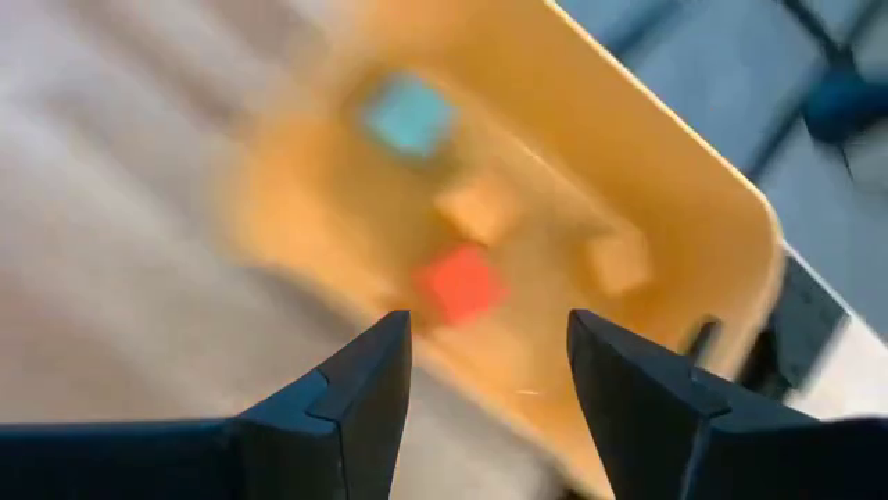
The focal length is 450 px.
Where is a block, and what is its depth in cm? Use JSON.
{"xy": [408, 117], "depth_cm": 22.3}
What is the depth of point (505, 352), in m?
0.24
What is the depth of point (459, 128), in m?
0.24
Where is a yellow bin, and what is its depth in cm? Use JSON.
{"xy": [608, 171], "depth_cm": 23.1}
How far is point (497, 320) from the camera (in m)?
0.24
